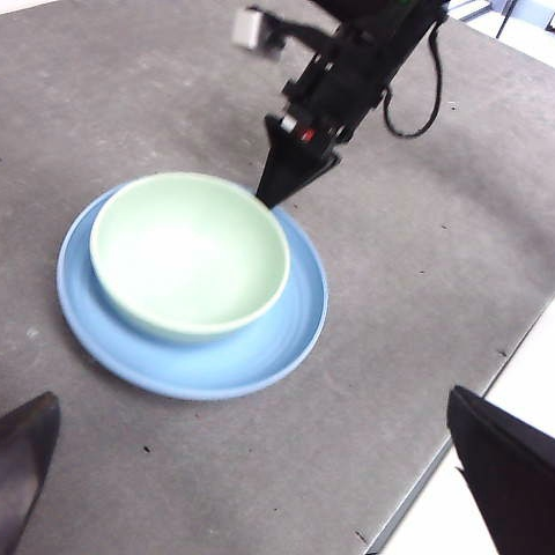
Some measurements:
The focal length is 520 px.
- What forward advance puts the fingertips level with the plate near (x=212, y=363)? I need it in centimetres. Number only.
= 24.4
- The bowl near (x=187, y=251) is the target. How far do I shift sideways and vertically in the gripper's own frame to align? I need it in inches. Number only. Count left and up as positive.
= [2.3, -2.5]
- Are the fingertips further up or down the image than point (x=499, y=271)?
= down
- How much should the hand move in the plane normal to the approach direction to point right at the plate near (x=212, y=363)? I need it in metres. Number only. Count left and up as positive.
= [0.034, -0.128]
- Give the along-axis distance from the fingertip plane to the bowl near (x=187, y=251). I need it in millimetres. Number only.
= 320
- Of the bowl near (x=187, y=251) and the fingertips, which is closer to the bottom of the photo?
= the fingertips
